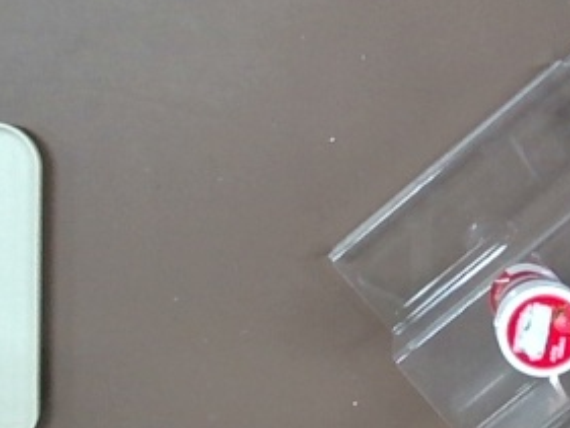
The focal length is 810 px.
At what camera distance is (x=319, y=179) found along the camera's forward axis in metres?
0.611

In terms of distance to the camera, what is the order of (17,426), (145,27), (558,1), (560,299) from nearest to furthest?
(560,299)
(558,1)
(145,27)
(17,426)

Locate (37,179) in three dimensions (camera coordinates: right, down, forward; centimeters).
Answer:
(-18.4, -2.6, 64.9)

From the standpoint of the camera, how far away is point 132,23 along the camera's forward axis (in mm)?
623

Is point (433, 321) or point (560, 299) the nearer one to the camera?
point (560, 299)

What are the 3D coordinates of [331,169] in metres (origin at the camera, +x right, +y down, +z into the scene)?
(0.035, -0.034, 0.608)

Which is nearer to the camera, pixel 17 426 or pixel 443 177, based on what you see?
pixel 443 177

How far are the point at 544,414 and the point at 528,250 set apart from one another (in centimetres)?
12.5

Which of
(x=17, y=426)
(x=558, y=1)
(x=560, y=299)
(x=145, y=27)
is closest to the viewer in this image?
(x=560, y=299)

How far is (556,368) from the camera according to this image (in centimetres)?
40.0

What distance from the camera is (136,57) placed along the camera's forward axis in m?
0.626

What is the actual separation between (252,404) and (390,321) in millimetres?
129

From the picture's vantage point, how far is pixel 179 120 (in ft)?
2.053

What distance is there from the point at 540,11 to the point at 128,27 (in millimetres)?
305

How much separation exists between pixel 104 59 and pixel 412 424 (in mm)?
363

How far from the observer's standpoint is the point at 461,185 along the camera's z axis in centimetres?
58.8

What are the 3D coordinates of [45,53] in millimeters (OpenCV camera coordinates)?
(-176, -120, 640)

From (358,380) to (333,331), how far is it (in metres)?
0.043

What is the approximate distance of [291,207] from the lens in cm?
61.7

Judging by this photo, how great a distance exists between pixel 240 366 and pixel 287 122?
193mm

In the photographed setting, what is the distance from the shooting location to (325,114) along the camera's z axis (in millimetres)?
604

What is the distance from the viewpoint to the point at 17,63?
0.645 m

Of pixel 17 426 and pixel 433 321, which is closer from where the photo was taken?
pixel 433 321
